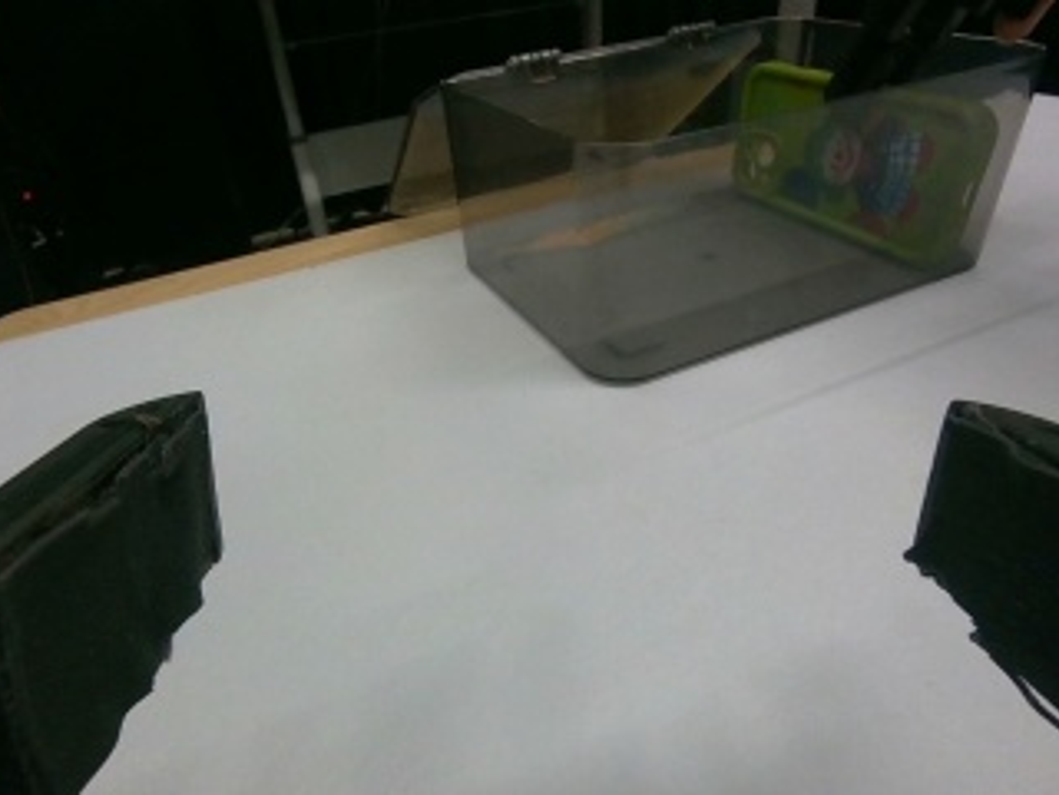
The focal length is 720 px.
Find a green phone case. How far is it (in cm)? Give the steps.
Location: (868, 163)
Edge pixels: (844, 235), (874, 92)
Apparent span = √((874 − 844)² + (235 − 92)²) = 146 px
Real span ≈ 5.6 cm
Distance = focal length × real span ÷ apparent span = 720 × 5.6 ÷ 146 = 27.6 cm
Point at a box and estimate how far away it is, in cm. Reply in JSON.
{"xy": [703, 207], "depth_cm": 26.5}
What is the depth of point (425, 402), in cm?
30.1
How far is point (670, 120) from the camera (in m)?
0.431
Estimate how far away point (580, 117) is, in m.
0.406
